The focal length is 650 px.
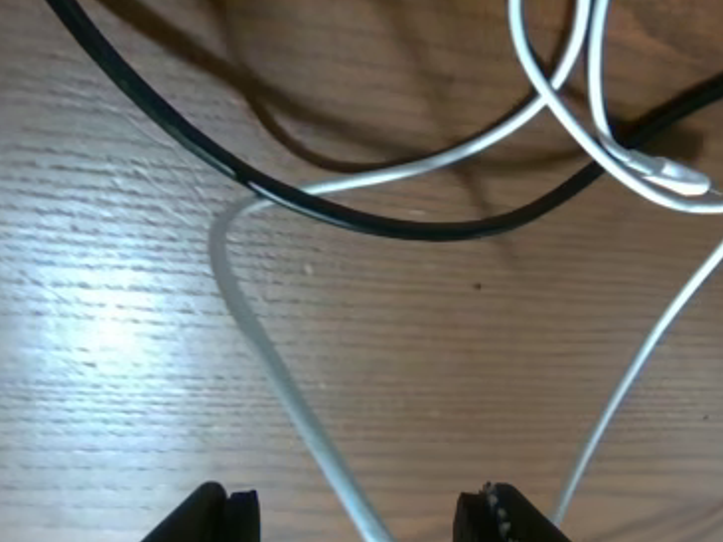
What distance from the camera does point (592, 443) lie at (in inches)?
9.76

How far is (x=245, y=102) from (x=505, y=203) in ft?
0.252

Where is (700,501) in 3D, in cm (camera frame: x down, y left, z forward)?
(10.6, -15.6, 29.3)

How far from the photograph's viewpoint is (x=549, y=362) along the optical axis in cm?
21.8

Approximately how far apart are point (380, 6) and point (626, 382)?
0.532 feet

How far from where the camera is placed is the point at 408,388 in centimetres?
20.7

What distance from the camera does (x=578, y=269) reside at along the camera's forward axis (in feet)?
0.655

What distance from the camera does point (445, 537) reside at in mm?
255

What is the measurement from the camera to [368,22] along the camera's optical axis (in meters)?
0.146

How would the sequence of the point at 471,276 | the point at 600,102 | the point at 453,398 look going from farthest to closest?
the point at 453,398 > the point at 471,276 > the point at 600,102

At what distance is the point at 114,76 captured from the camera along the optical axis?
0.408 feet

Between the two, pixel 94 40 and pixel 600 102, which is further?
pixel 600 102

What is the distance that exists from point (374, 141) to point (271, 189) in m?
0.029

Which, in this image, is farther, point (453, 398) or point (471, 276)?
point (453, 398)

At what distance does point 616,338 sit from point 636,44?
9.9 cm

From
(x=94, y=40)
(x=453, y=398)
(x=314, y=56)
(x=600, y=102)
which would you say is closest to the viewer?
(x=94, y=40)

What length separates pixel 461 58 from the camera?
15.6 centimetres

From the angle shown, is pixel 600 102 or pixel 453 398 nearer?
pixel 600 102

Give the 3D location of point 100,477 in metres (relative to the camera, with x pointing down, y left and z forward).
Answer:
(0.063, 0.079, 0.192)

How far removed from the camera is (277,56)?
144 millimetres

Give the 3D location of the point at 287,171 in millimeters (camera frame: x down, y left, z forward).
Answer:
(-24, 18, 159)

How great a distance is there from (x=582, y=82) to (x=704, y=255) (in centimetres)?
8.2

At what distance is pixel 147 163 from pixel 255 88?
0.030 meters
